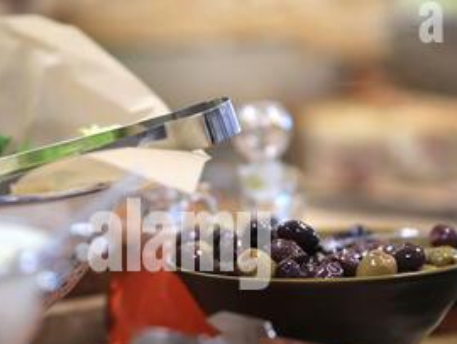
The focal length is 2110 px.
Operator: Work out how far the spot at pixel (329, 294) is from the camera's viewpoint.
Robot: About 4.3 ft.
Operator: Camera-to-spot at pixel (290, 294) range?
Robot: About 4.3 ft.
Operator: If you measured straight from the dark ceramic bowl seen at (344, 305) to the spot at pixel (290, 294) with a ruler, what would you get?
Robot: About 0.1 ft.
Operator: distance from camera to the bowl of olives seen at (334, 278)?
Robot: About 4.3 ft.
Operator: what is distance of the dark ceramic bowl seen at (344, 305) to the camera
Robot: About 4.3 ft.
Operator: What's the distance to the spot at pixel (2, 190) from the camera position?
Robot: About 4.4 ft.
Operator: Please compute the straight-line distance between the bowl of olives seen at (334, 278) and the spot at pixel (2, 190).
Robot: About 0.7 ft.
